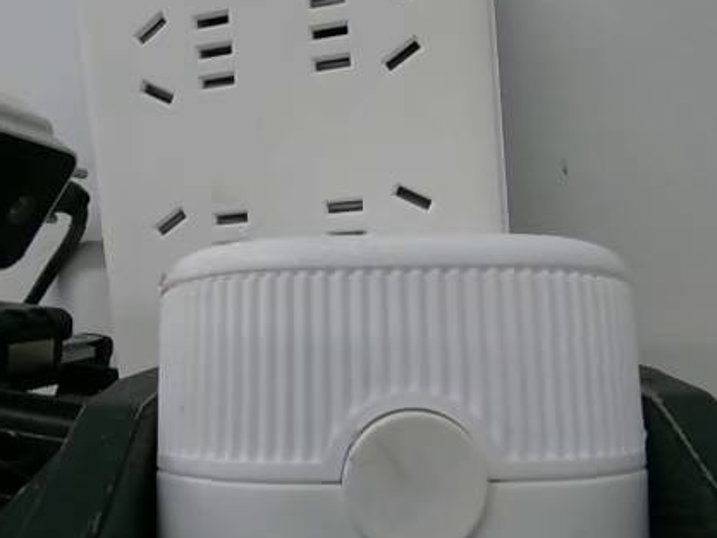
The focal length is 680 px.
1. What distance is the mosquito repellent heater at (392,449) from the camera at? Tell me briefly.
Measured from the camera, the mosquito repellent heater at (392,449) is 65 mm away.
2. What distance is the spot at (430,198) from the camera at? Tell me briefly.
Measured from the camera, the spot at (430,198) is 130 mm away.
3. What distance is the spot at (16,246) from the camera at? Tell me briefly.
Measured from the camera, the spot at (16,246) is 171 mm away.
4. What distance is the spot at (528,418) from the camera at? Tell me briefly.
Measured from the camera, the spot at (528,418) is 68 mm away.
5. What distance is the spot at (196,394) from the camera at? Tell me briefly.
Measured from the camera, the spot at (196,394) is 69 mm away.
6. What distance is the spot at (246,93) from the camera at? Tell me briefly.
Measured from the camera, the spot at (246,93) is 134 mm away.
